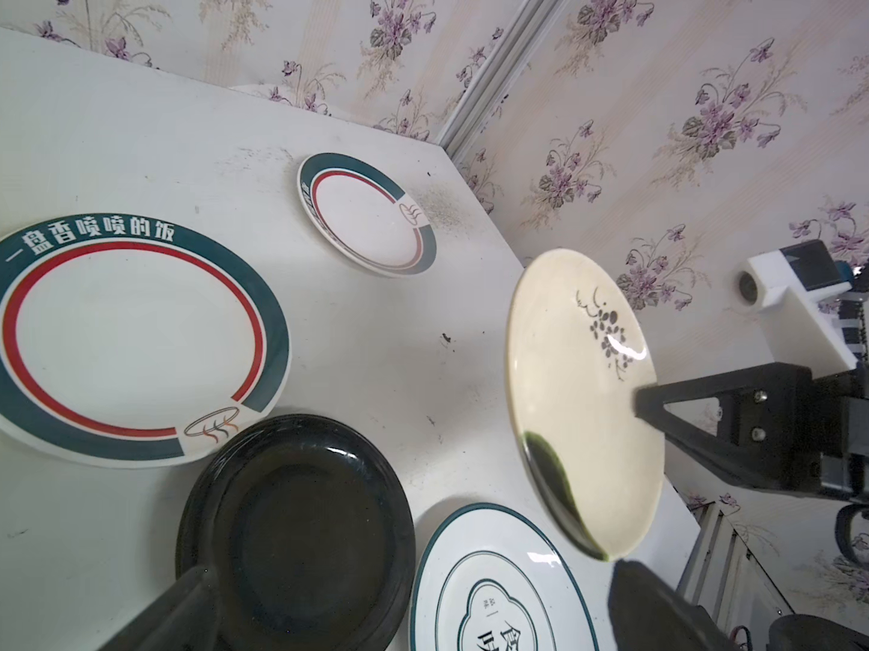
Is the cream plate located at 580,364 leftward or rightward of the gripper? I'd say right.
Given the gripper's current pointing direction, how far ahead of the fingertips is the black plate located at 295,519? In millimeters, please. The black plate located at 295,519: 130 millimeters.
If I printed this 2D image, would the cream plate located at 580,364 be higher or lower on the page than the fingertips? The cream plate located at 580,364 is higher in the 2D image.
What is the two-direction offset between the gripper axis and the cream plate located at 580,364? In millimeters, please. It's 98 millimeters right and 23 millimeters down in the gripper's frame.
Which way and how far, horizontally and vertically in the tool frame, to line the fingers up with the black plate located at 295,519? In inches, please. Shift 3.0 inches left and 4.7 inches down.
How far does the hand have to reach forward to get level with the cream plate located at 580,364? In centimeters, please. About 14.8 centimeters along the axis.
